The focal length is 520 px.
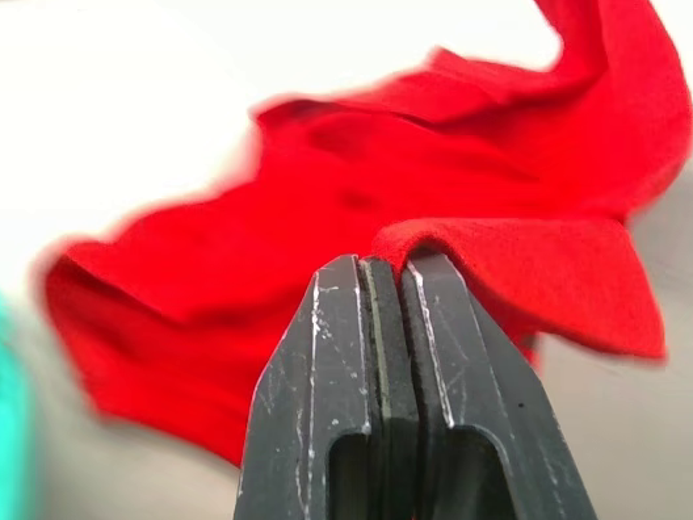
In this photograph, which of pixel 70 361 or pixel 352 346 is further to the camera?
pixel 70 361

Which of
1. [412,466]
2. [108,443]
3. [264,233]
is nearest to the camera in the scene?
[412,466]

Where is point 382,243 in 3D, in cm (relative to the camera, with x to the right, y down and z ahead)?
(0.6, -0.3, 9.1)

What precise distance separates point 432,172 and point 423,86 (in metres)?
0.07

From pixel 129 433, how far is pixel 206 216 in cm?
11.4

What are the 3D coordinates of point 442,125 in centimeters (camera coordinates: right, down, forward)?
(5.7, -8.0, 30.5)

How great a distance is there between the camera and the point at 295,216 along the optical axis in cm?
26.5

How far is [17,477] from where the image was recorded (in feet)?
0.50

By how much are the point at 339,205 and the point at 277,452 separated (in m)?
0.22

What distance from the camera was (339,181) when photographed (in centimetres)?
28.0

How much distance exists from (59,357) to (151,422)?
0.160 ft

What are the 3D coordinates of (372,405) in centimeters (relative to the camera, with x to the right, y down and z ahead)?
(0.3, 1.6, 6.0)

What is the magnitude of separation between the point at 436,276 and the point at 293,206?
0.654 feet

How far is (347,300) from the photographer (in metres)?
0.07

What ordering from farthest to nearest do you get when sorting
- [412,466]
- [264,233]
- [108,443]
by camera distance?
[264,233] > [108,443] > [412,466]

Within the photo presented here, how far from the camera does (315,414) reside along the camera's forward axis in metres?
0.06

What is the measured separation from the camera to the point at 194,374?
0.670ft

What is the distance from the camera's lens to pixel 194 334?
0.21 m

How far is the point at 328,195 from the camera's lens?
0.28 meters

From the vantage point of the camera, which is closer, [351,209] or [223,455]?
[223,455]

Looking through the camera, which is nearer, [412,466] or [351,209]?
[412,466]

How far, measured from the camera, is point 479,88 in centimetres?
31.3

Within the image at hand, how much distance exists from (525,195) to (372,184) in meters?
0.08
